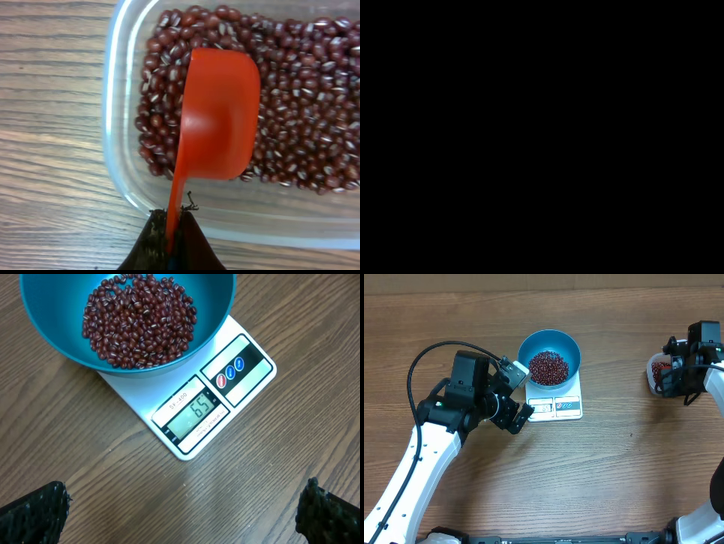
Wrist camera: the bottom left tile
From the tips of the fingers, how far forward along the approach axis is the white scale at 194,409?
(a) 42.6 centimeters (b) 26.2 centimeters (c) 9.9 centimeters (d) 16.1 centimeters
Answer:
d
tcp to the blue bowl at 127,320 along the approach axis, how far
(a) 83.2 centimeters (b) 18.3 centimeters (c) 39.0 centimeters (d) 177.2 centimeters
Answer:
b
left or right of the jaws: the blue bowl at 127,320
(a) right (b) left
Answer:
b
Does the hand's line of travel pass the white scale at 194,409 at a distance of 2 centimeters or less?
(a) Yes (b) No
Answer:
b
